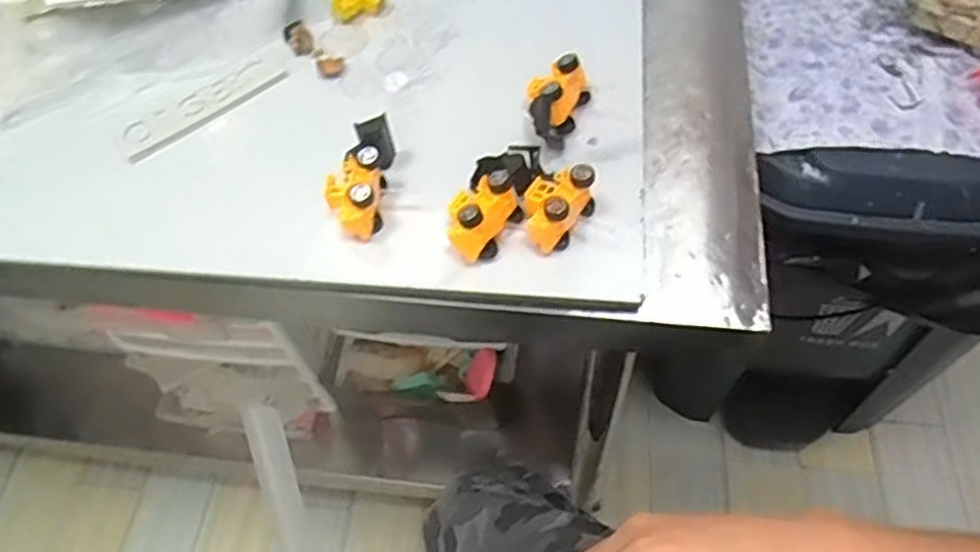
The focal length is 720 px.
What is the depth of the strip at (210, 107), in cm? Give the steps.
Opposite edges: (123, 149), (282, 60)
True size ≈ 13.8 cm
Size in the image = √((282 - 123)² + (149 - 60)²) = 182 px
Distance from the camera = focal length · true size / size in the image = 720 · 13.8 / 182 = 54.6 cm
